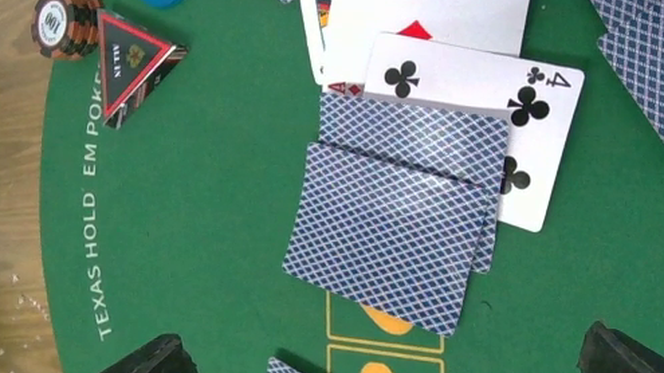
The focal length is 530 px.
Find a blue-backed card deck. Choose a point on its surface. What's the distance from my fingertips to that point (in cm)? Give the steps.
Where the fingertips would meet: pixel (389, 361), depth ~ 9.6 cm
Blue-backed card deck: pixel (386, 232), depth ~ 22.3 cm
Ahead = object depth - fingertip depth = 22.3 - 9.6 = 12.7 cm
Right of the fingertips ~ -0.1 cm
Down from the fingertips ~ -1.1 cm
Straight-line distance = sqrt(ahead**2 + right**2 + down**2) = sqrt(12.7**2 + (-0.1)**2 + (-1.1)**2) = 12.7 cm
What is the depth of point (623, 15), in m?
0.183
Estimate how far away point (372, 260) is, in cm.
22.5
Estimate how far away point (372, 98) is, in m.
0.221
